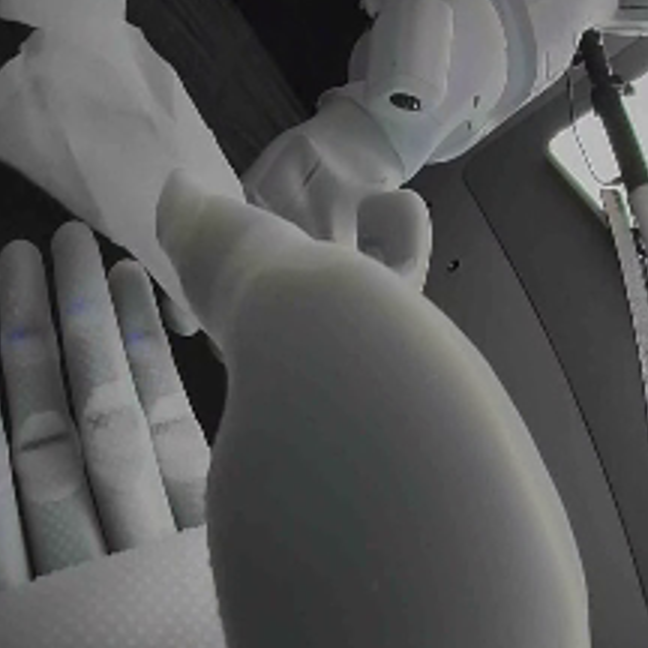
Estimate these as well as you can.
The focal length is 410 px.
The estimated depth of point column 583, row 508 from the camera is 1.22 meters.
The camera's distance to point column 544, row 331 comes out to 1.66 meters.
Between point column 529, row 214 and point column 592, row 250, the object deeper in the scene is point column 529, row 214.
The depth of point column 508, row 220 is 2.08 meters.
With point column 613, row 217 set to zero depth, point column 178, row 7 sits at 0.83 meters.
The actual distance between point column 613, row 217 and point column 544, row 331 is close to 1.26 meters.
